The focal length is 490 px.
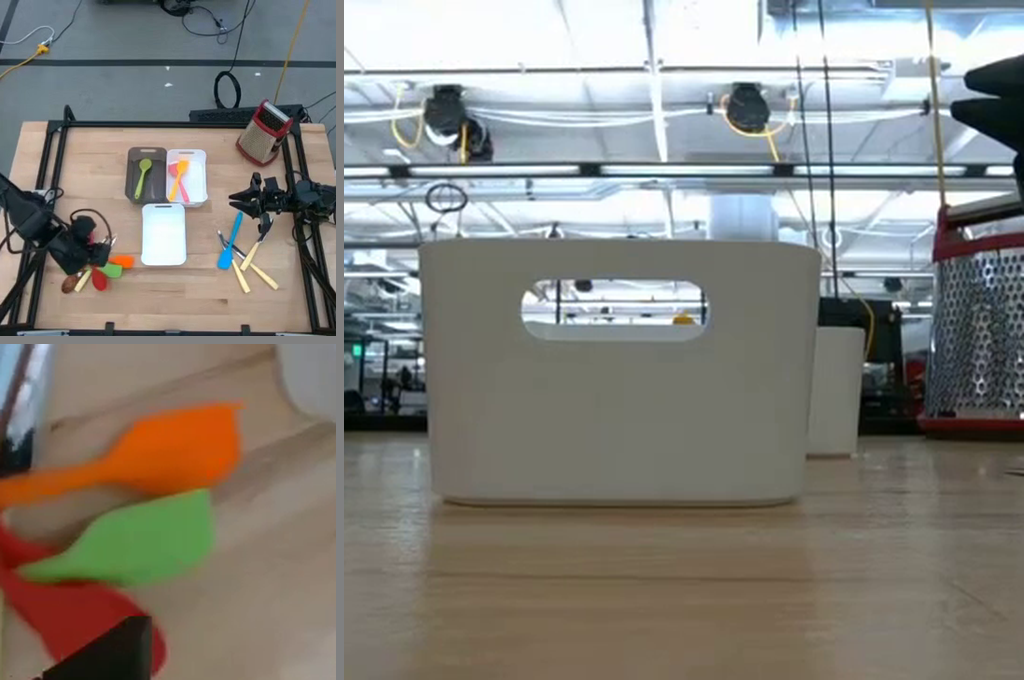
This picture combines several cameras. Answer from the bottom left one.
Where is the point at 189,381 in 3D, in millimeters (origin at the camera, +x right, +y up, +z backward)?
(11, 63, -244)

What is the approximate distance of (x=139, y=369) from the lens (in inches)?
9.20

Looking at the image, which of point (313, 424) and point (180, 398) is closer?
point (180, 398)

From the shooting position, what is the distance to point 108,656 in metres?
0.082

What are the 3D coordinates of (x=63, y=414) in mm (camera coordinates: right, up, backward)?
(-46, 43, -227)

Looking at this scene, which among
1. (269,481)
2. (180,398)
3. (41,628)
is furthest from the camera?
(269,481)

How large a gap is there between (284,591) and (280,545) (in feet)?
0.102

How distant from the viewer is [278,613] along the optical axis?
0.301m

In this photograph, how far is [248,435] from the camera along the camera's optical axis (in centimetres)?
26.3

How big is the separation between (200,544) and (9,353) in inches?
4.49

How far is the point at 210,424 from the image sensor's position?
0.794 ft

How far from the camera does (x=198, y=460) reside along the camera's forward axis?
0.801ft

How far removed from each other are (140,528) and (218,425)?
0.065 metres

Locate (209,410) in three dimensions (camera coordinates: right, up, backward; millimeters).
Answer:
(21, 49, -241)

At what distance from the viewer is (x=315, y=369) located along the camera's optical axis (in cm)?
22.8

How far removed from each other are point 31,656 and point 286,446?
174 mm

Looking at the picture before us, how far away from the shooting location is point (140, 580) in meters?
0.232

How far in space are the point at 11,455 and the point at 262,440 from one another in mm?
128

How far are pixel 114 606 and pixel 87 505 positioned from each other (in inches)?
1.97

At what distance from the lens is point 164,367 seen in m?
0.238

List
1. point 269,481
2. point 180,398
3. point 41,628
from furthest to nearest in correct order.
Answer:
point 269,481, point 180,398, point 41,628

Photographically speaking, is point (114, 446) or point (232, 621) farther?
point (232, 621)

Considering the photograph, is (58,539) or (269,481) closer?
(58,539)
